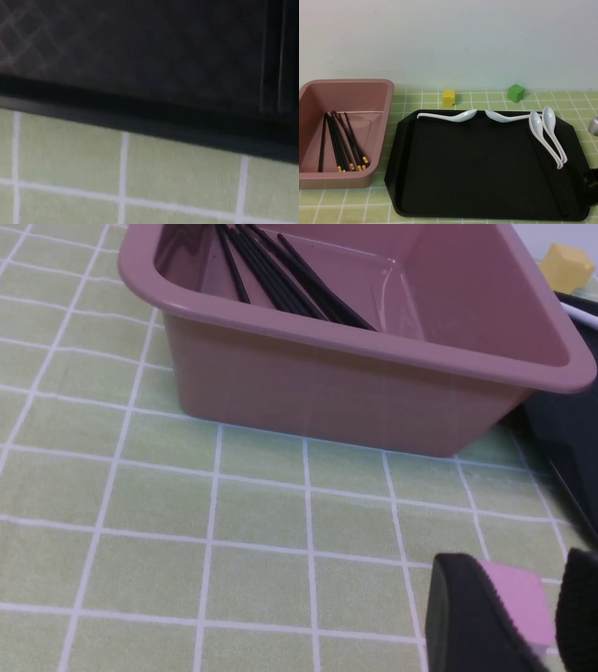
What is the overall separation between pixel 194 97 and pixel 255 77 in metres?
0.023

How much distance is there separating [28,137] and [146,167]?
0.168 ft

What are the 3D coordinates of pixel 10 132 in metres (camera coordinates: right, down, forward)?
(-0.058, 0.009, 0.231)

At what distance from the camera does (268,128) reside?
0.204 metres

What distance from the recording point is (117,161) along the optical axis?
0.728 feet

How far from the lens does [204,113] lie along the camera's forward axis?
20.9 cm

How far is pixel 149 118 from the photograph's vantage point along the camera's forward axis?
0.213m

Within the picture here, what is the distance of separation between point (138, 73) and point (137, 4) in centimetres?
2.5

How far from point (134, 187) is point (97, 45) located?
0.058 m

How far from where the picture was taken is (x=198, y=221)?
21.8cm

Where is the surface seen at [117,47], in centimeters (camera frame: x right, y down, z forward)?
(-1.2, -2.4, 21.1)

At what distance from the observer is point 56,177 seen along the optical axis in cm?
22.8

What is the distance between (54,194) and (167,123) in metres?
0.059

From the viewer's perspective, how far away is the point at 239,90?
20.3 centimetres

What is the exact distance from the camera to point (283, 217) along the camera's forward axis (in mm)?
210

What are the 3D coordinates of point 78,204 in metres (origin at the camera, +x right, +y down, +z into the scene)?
(-0.030, 0.038, 0.228)

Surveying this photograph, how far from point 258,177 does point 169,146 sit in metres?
0.036

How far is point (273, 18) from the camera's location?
19.9cm
